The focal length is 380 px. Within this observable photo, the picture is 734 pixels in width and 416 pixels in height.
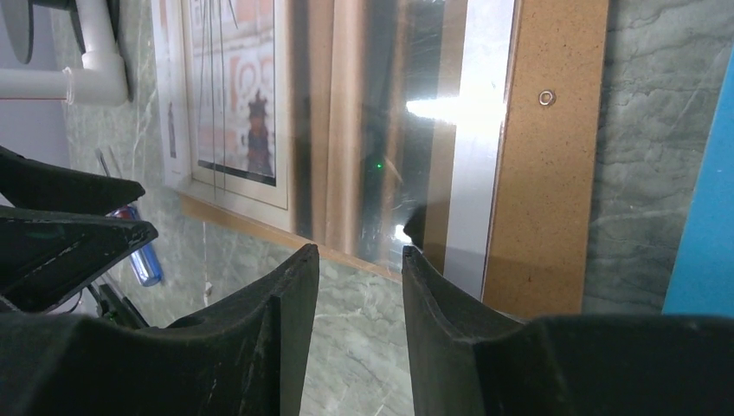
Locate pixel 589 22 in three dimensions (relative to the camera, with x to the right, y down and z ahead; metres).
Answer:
(0.061, -0.052, 0.105)

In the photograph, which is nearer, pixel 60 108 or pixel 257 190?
pixel 257 190

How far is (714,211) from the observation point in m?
0.087

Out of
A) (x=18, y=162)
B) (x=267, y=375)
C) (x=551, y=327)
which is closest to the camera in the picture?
(x=551, y=327)

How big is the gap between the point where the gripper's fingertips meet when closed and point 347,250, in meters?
0.040

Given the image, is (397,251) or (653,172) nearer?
(653,172)

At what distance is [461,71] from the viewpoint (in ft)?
0.439

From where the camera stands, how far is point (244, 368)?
0.065m

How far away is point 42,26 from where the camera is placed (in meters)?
0.581

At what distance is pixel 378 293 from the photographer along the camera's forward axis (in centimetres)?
18.2

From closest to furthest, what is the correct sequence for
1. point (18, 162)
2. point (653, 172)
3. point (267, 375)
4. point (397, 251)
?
point (267, 375) < point (653, 172) < point (397, 251) < point (18, 162)

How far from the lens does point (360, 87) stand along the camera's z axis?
16.7 cm

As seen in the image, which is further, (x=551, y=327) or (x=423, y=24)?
(x=423, y=24)

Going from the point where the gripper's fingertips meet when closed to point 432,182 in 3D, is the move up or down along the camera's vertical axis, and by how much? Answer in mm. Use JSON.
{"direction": "up", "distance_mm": 28}

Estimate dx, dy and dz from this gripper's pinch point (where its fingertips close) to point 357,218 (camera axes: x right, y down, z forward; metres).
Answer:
(-0.002, -0.013, 0.030)

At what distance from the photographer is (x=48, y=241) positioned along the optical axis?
213 millimetres

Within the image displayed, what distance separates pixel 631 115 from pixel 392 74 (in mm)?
87

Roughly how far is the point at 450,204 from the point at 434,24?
0.222ft

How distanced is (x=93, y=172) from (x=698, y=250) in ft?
2.159

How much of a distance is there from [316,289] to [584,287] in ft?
0.298

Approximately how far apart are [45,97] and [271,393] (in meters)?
0.389

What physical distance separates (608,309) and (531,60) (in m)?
0.081

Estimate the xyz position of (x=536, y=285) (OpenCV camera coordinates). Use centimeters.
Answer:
(5.5, 2.7, 12.6)

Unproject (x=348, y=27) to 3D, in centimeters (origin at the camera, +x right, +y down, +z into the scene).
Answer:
(-1.1, -8.0, 16.7)

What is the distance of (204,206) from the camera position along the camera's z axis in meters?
0.288

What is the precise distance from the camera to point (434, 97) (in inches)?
5.63

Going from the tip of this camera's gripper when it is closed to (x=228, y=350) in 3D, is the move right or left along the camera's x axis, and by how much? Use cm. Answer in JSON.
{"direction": "left", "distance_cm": 1.7}
